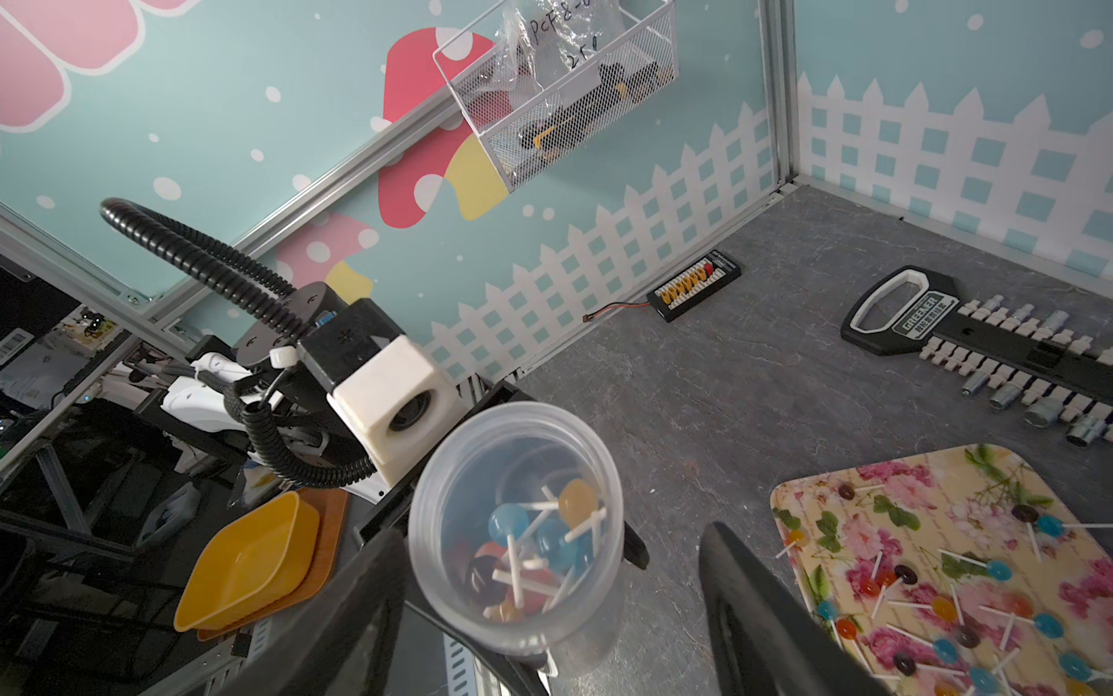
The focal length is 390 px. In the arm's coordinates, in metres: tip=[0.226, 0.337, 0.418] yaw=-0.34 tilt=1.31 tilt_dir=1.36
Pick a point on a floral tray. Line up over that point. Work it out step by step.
Floral tray: pixel (800, 500)
Where the gripper would land: below the picture
Gap right in the picture ≈ 0.112 m
Gap up in the picture ≈ 0.162 m
Picture right, in the arm's axes = (cos(yaw), sin(yaw)) = (cos(-0.34), sin(-0.34)) = (0.943, -0.333)
Picture up, in the arm's axes = (-sin(yaw), cos(yaw)) = (0.333, 0.943)
Move = gap right * picture right + gap up * picture up = 0.112 * (0.943, -0.333) + 0.162 * (0.333, 0.943) = (0.160, 0.115) m
Goal = tip + move = (0.226, 0.337) + (0.160, 0.115) = (0.386, 0.452) m
Length of the move = sqrt(0.160^2 + 0.115^2) = 0.197 m
Already lined up (within 0.02 m)? 0.197 >= 0.02, so no
